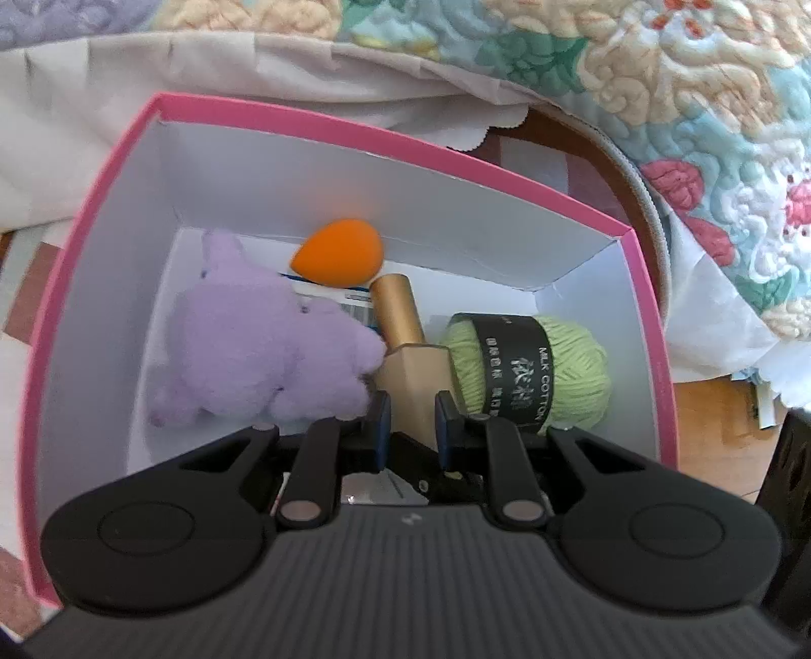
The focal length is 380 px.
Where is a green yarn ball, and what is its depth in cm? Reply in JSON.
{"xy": [578, 370], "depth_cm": 18.9}
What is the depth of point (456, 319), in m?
0.207
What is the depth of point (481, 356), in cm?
17.5
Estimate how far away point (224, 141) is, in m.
0.147
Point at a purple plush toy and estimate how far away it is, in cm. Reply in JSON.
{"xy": [254, 350], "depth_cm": 15.4}
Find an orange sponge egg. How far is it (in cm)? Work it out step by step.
Location: (337, 256)
Opposite edges: (293, 253), (383, 253)
Size in pixels = 383 − 293 = 90 px
Physical size ≈ 5.0 cm
Depth = focal length × physical size ÷ size in pixels = 380 × 5.0 ÷ 90 = 21.1 cm
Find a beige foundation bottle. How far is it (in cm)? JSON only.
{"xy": [411, 370], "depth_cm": 17.0}
